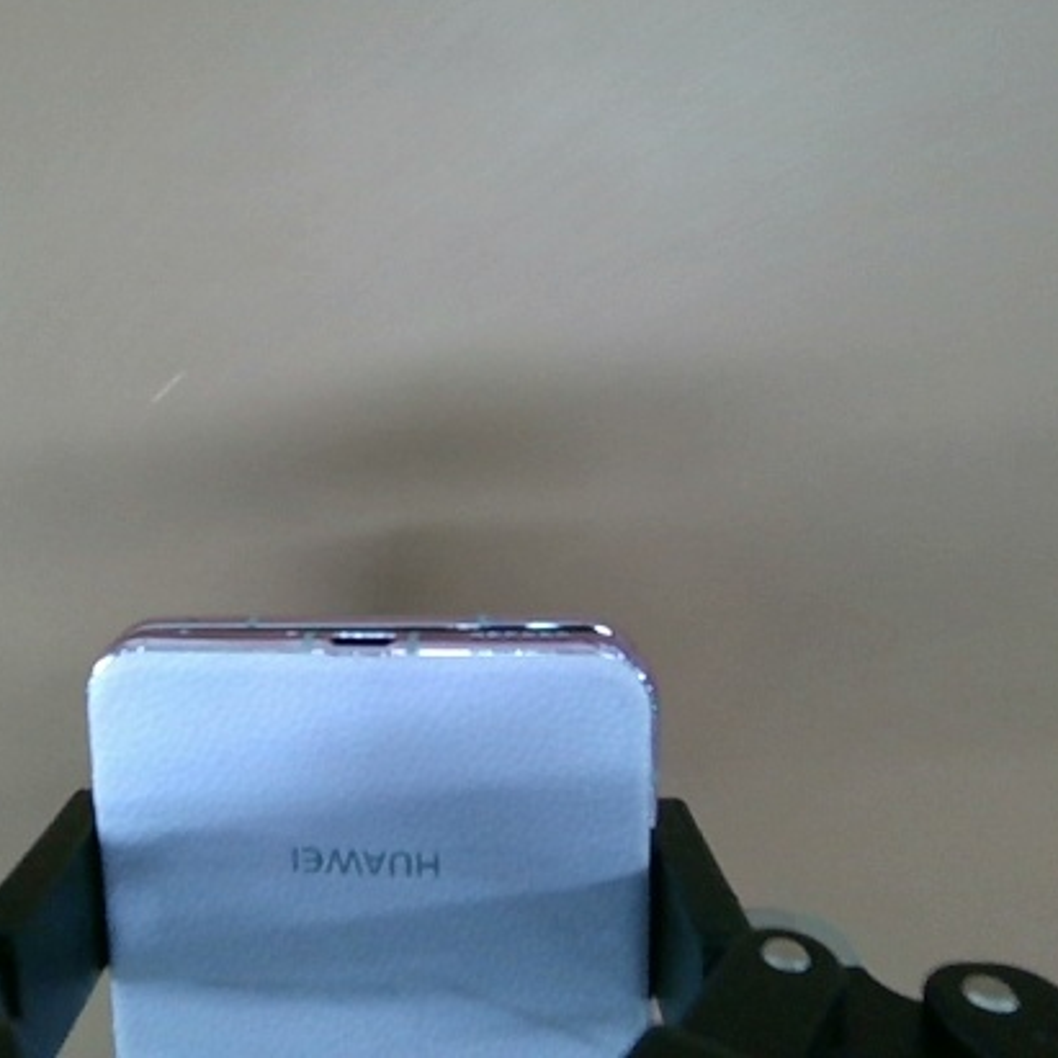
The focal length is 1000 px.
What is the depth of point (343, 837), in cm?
13.5
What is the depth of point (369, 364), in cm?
26.6
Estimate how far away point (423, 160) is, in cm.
25.6
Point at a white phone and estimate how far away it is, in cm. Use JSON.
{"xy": [374, 827], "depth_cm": 13.5}
